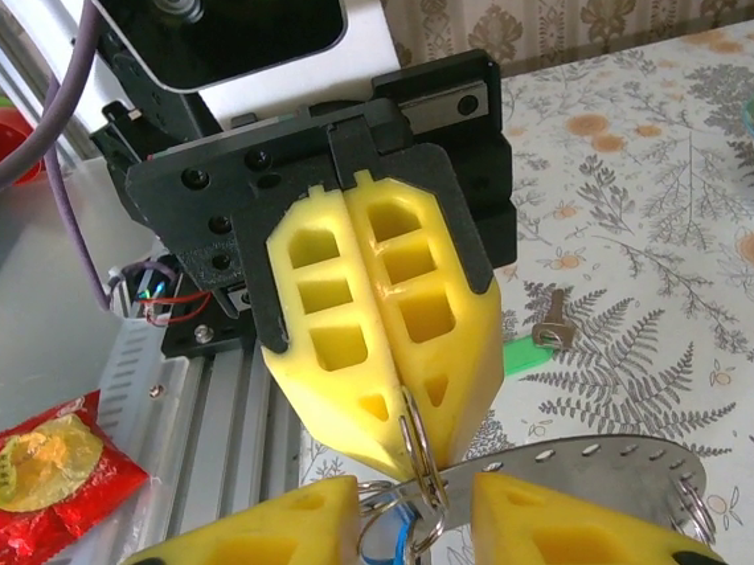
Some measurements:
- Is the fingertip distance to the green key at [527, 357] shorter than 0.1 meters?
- no
